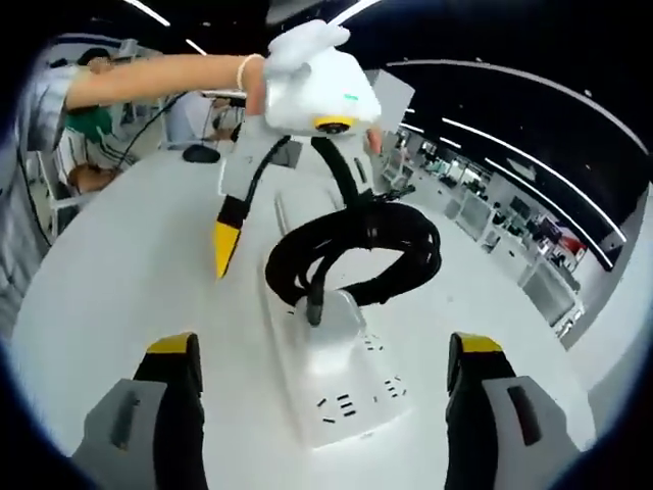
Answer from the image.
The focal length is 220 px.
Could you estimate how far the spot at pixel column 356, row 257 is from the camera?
I'd estimate 347 millimeters.
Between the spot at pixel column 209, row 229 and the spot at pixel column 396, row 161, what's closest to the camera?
That's the spot at pixel column 209, row 229.
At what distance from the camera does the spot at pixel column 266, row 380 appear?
Roughly 143 millimeters from the viewpoint.
